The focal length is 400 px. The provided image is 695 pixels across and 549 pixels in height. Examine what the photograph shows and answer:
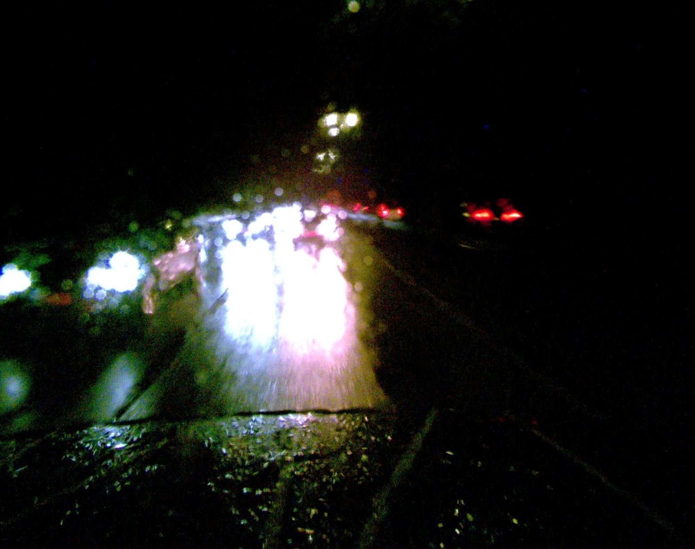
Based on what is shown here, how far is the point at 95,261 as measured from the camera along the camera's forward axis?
498 centimetres

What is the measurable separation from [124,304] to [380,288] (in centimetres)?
459

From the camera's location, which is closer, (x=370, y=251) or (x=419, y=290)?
(x=419, y=290)

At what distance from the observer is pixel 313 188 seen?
1569 centimetres

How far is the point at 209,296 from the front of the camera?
7.64m

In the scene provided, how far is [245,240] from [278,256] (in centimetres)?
732

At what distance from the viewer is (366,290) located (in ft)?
26.1

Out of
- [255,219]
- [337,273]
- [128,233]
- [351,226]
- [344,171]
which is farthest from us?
[344,171]

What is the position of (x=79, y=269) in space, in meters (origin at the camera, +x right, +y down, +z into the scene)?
(-3.67, -0.03, 5.19)

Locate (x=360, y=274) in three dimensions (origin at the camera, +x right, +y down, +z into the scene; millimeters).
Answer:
(310, -5, 9629)

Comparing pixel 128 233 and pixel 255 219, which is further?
pixel 255 219

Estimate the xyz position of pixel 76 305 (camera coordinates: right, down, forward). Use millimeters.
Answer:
(-3433, 425, 4869)

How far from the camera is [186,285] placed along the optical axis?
8.29 metres

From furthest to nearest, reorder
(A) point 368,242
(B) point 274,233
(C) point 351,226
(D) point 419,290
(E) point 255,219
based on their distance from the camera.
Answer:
(C) point 351,226 > (B) point 274,233 > (E) point 255,219 > (A) point 368,242 > (D) point 419,290

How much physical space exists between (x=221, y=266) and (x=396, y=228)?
7558 millimetres

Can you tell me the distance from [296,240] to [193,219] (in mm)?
36420

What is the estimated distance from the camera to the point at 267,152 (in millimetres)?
60559

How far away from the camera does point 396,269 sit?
33.2ft

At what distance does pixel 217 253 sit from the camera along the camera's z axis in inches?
578

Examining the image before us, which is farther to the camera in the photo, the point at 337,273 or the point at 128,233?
the point at 337,273

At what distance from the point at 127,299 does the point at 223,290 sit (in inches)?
109

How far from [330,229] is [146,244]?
10.5 meters

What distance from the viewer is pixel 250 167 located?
5800cm
